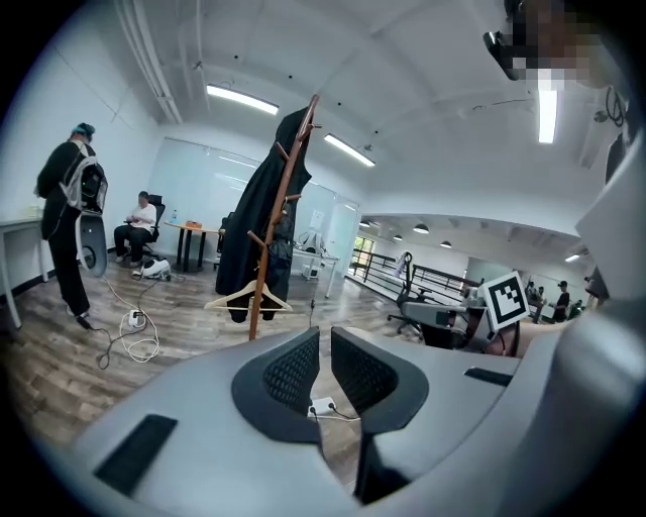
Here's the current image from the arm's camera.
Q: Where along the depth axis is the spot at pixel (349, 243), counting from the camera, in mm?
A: The camera is 4655mm from the spot at pixel (349, 243).
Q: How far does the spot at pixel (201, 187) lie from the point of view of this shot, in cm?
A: 251.2cm.
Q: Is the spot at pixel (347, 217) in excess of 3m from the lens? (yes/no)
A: yes
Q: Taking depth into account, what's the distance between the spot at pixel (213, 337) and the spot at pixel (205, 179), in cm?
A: Straight line: 311.7cm.
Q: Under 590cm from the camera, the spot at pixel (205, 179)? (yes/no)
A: yes
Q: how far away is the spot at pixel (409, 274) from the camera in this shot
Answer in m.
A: Around 2.129m.
